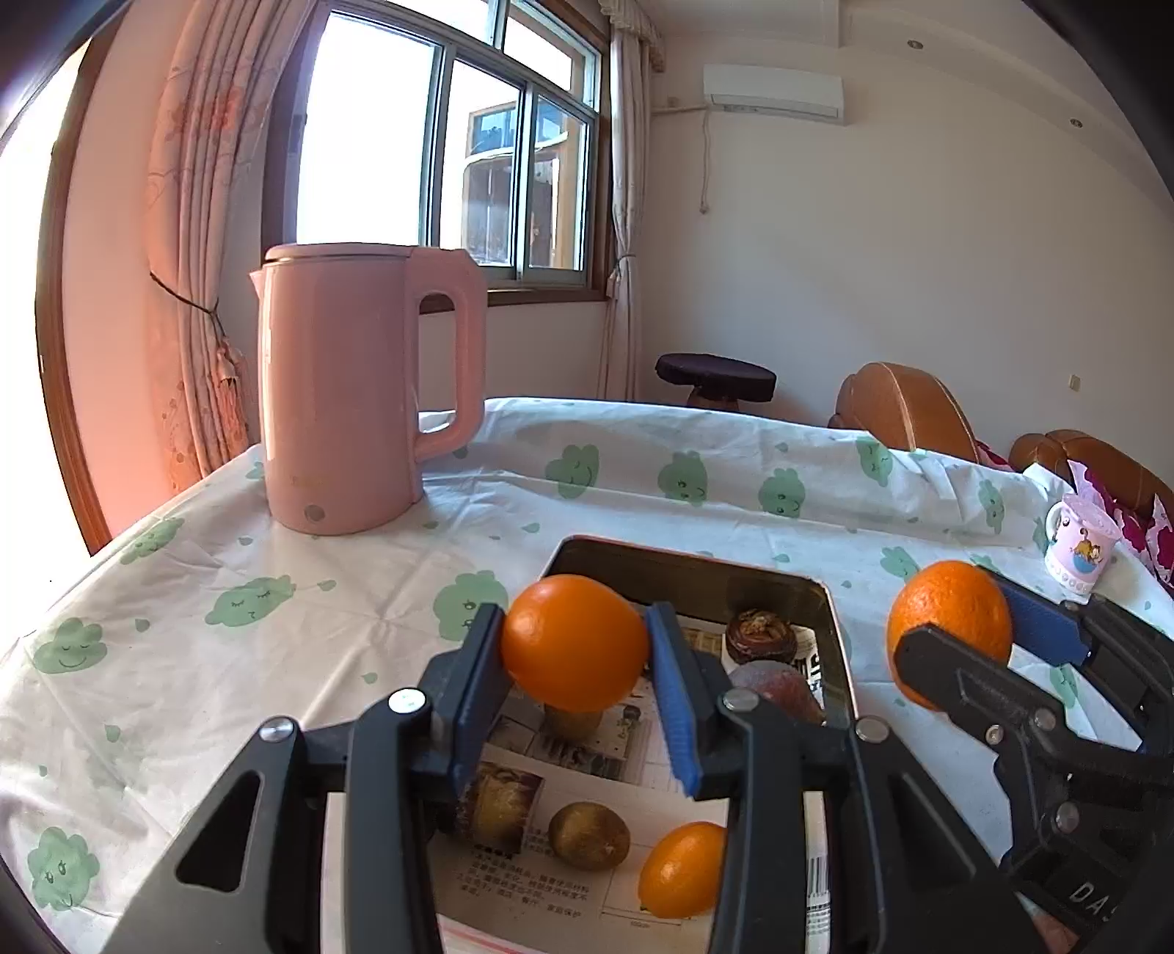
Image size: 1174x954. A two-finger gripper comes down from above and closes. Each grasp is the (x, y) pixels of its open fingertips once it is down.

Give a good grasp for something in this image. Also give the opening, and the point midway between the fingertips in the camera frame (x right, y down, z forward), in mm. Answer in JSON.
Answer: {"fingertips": [[519, 827], [654, 856]], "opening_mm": 51, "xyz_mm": [4, 124, 129]}

